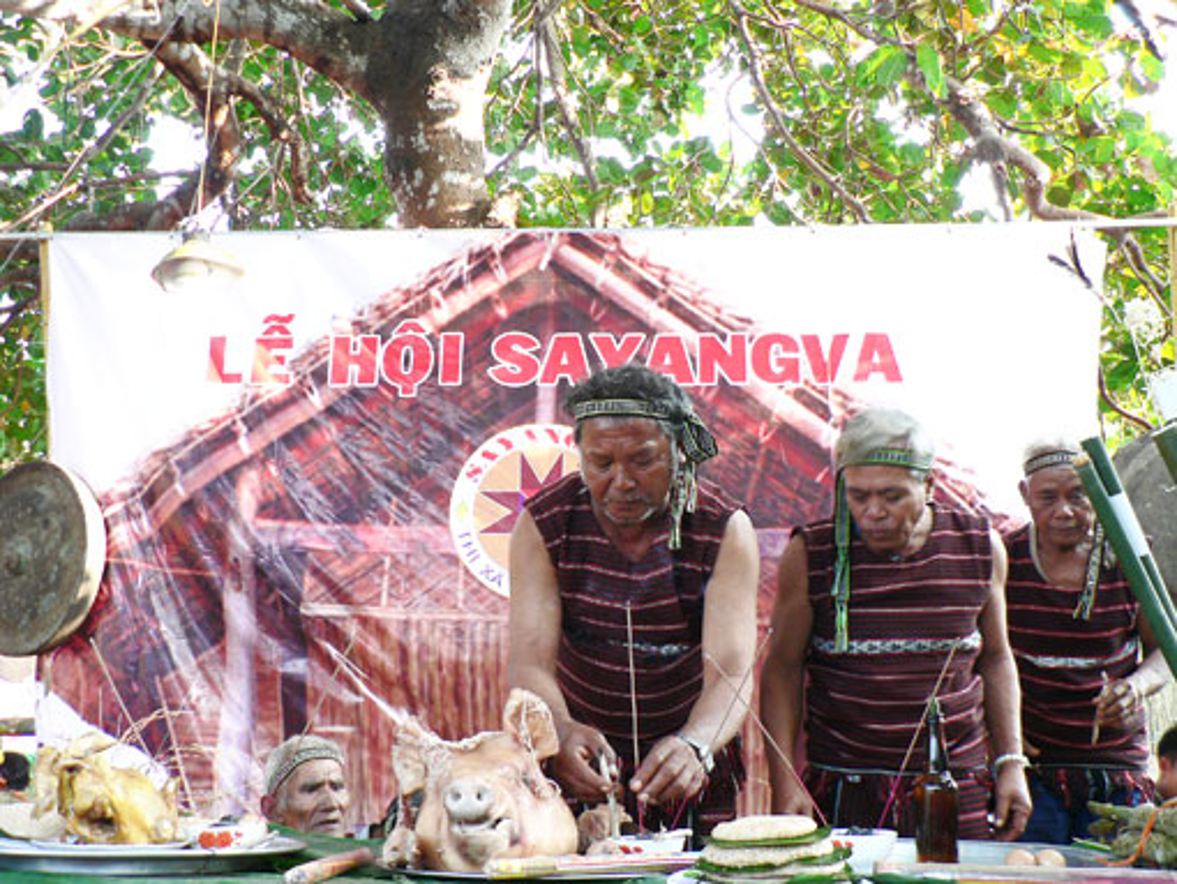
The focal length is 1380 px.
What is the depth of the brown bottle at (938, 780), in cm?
198.2
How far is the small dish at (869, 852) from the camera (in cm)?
201.0
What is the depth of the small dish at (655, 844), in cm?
206.1
